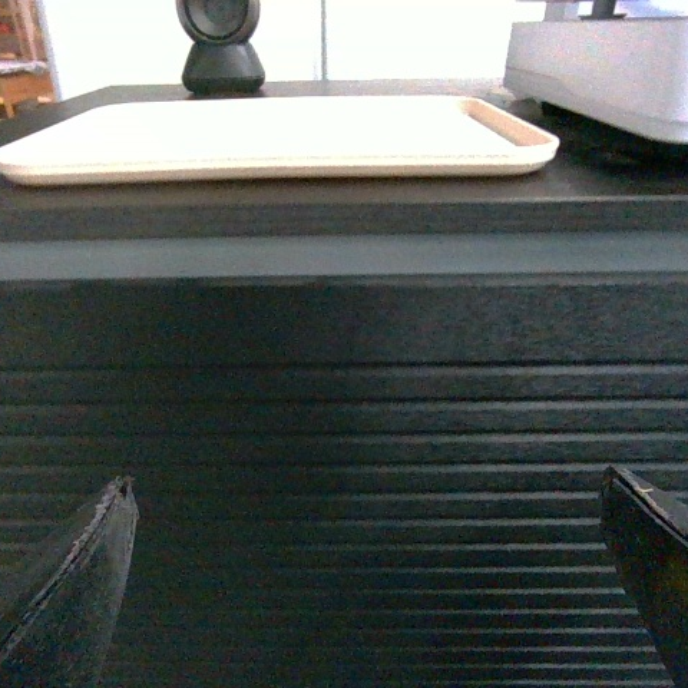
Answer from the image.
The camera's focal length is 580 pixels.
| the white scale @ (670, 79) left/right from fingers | 16 cm to the right |
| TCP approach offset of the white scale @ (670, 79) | 22 cm |
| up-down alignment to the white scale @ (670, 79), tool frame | 5 cm up |
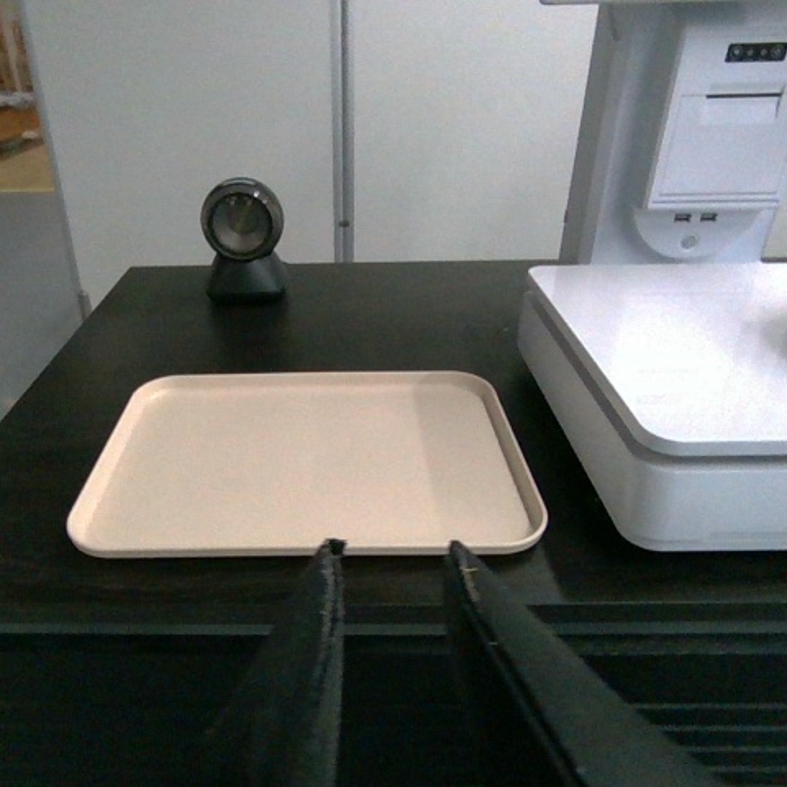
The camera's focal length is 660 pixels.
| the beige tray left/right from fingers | 4 cm to the right |
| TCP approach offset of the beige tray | 31 cm |
